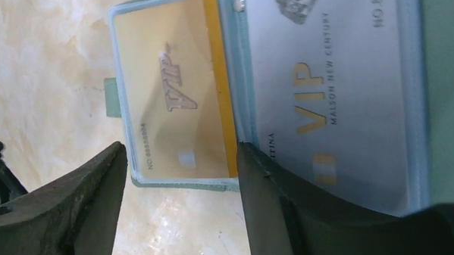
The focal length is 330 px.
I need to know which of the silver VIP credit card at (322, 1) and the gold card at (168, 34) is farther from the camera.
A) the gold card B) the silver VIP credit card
A)
